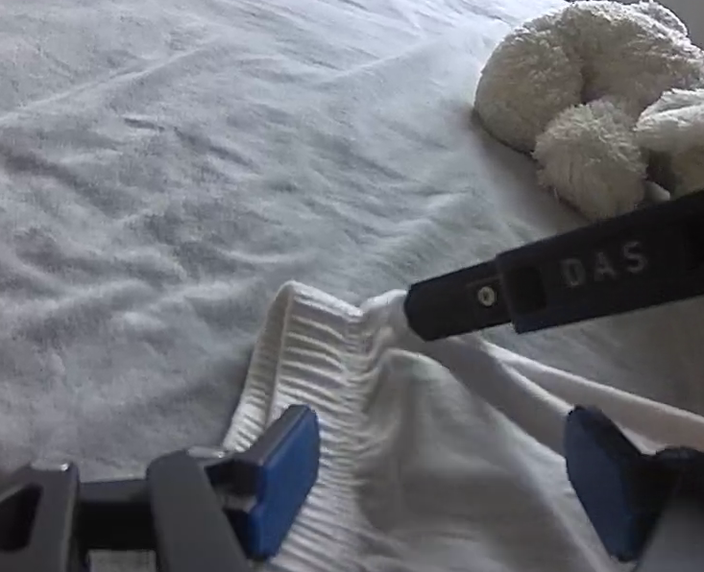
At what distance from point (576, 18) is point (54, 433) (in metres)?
0.439

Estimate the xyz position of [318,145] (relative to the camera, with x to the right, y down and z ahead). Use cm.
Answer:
(-1.7, -6.7, 34.1)

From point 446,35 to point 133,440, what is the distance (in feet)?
1.739

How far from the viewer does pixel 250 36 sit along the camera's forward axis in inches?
18.03

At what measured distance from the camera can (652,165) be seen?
1.274 ft

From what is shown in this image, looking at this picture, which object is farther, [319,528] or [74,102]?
[74,102]

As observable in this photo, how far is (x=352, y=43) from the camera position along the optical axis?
512 mm

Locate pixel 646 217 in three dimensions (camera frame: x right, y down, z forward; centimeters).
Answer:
(5.5, -1.3, 12.7)

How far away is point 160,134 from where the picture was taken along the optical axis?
0.301 metres

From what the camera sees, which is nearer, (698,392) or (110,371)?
(110,371)

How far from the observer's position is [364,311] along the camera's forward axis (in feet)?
0.743

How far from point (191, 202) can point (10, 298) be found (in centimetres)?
9.0

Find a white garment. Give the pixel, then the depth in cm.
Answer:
(450,420), 20.6 cm

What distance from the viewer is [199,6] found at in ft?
1.585

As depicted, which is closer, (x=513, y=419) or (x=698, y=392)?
(x=513, y=419)

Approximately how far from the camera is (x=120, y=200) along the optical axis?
253 mm

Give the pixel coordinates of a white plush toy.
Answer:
(643, 113)

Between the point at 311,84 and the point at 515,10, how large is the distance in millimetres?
663

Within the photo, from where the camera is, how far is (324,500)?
0.172m

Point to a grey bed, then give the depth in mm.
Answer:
(114, 113), 304 mm
